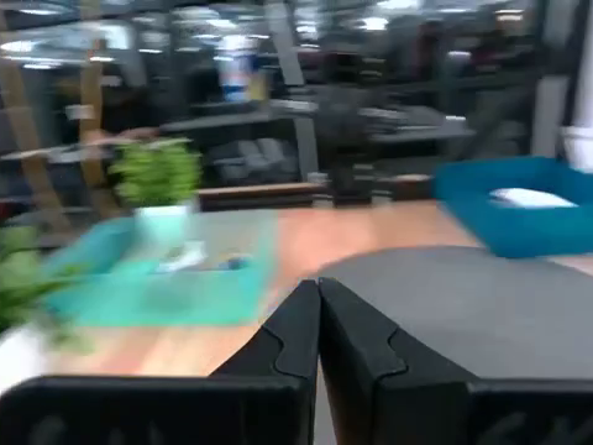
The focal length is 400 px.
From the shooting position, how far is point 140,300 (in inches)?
16.77

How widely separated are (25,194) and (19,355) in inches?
150.59

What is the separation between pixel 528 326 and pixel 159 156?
52.8 centimetres

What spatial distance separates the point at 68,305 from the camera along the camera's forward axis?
0.436 m

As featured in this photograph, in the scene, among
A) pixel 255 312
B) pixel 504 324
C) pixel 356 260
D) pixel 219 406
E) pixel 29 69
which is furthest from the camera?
pixel 29 69

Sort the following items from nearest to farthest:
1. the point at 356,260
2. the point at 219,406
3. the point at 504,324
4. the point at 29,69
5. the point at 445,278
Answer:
the point at 219,406, the point at 504,324, the point at 445,278, the point at 356,260, the point at 29,69

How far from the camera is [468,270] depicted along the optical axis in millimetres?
488

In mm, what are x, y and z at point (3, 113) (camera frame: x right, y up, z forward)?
(-2552, 950, 3357)

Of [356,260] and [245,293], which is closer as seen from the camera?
[245,293]

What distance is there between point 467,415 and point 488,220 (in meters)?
0.538

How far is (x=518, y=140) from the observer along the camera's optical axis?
29.25 inches

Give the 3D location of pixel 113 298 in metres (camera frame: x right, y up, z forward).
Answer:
(-0.200, -0.083, 0.427)

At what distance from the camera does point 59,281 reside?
14.71 inches

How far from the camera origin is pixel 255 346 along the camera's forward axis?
0.067 m

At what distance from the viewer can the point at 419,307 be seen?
0.426m

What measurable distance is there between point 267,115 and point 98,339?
29.90 inches

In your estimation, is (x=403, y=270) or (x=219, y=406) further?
(x=403, y=270)

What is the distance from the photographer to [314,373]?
0.197 ft

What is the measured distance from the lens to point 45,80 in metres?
3.309

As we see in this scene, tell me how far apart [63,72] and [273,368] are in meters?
3.931

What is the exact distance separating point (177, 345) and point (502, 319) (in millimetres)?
323

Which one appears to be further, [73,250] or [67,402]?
[73,250]

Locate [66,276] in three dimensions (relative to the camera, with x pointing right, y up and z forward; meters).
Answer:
(-0.228, -0.053, 0.385)
